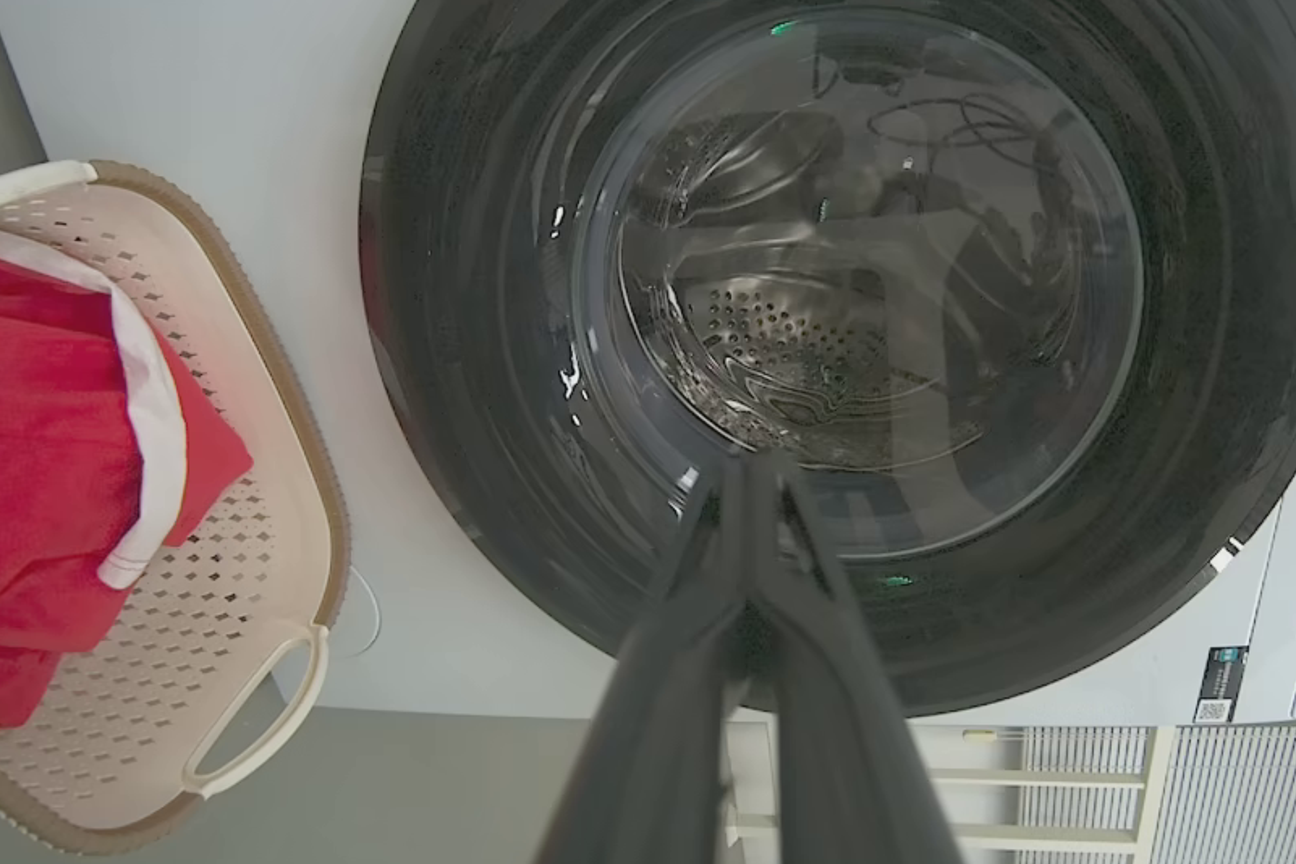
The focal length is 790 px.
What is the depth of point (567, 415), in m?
0.393
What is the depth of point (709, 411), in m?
0.426
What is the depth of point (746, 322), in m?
0.414
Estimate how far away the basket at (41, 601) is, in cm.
27.6
